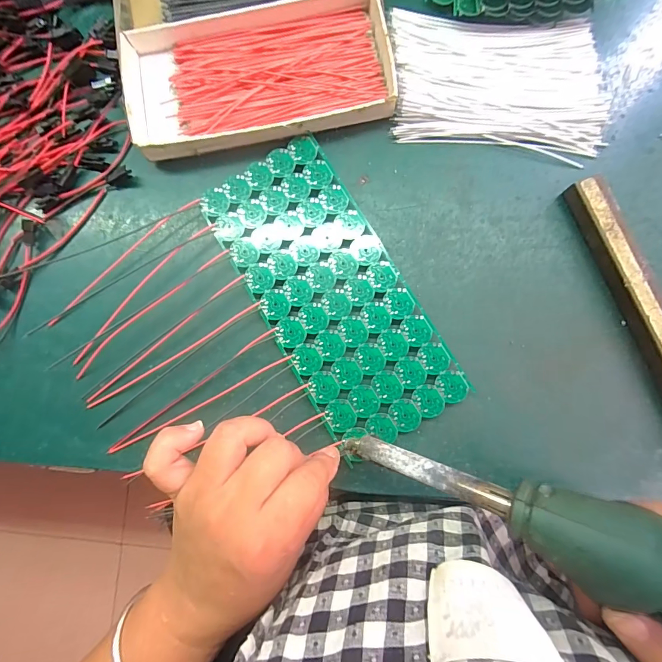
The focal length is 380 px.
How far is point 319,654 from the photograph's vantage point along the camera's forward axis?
0.539 ft

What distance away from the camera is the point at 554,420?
0.845ft

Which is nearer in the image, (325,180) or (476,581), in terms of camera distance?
(476,581)

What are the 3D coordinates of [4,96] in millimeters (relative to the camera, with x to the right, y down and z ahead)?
(-244, -176, 281)

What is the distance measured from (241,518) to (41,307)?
220 millimetres

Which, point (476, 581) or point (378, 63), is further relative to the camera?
point (378, 63)

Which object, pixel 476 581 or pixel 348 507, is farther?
pixel 348 507

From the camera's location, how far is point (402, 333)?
0.847ft

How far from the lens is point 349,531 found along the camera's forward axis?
244 mm

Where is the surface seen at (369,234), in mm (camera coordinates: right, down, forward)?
(27, -68, 267)

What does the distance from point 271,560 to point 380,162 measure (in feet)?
0.867

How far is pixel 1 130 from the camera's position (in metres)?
0.282

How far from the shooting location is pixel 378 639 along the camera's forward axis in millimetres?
164

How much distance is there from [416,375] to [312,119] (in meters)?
0.193

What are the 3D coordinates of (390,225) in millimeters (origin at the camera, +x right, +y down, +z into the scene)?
(44, -77, 275)

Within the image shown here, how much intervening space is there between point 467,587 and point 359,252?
20.0cm

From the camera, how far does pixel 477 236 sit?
0.272 m

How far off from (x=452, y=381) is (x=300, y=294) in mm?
119

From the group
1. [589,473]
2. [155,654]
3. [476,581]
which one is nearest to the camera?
[476,581]

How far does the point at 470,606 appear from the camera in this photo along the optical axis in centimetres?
16.1

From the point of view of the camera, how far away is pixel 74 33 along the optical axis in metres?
0.286

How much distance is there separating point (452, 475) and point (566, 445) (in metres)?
0.116

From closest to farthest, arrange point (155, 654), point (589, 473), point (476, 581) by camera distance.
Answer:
1. point (476, 581)
2. point (155, 654)
3. point (589, 473)
